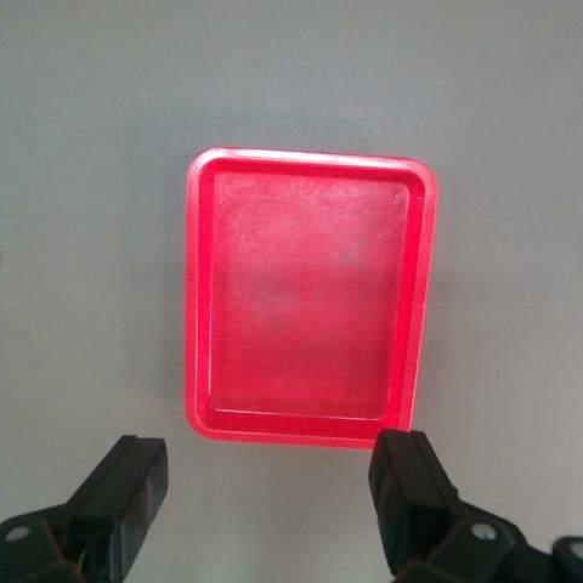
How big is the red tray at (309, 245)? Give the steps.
Actual size ≈ 32.8 cm
Edge pixels: (297, 443), (314, 153)
Apparent size = sqrt((314 - 297)^2 + (443 - 153)^2) = 290 px
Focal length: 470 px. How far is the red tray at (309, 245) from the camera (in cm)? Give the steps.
Depth = focal length * actual size / apparent size = 470 * 32.8 / 290 = 53.2 cm
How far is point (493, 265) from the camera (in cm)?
53.5
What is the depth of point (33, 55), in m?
0.499
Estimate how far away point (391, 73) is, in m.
0.496
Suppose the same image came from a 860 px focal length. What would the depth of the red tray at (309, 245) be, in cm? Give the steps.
Depth = focal length * actual size / apparent size = 860 * 32.8 / 290 = 97.3 cm
